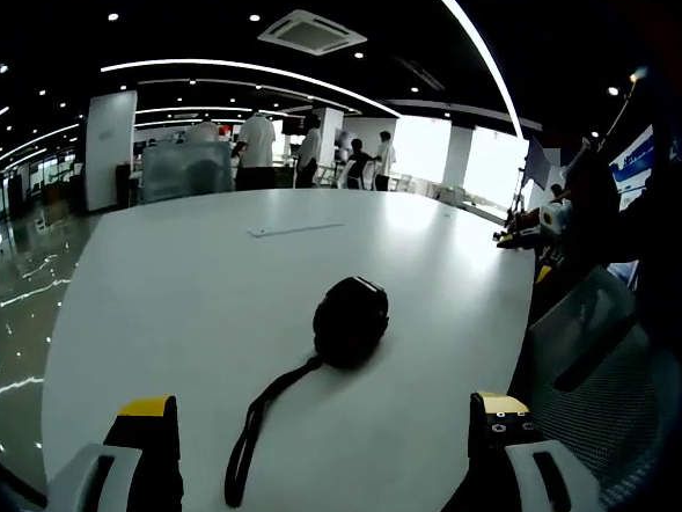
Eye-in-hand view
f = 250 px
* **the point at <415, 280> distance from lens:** 45 cm
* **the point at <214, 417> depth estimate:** 16 cm
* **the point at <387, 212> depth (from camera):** 93 cm
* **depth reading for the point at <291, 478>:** 13 cm
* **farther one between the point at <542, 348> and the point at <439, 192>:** The point at <439, 192>
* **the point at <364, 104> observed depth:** 598 cm
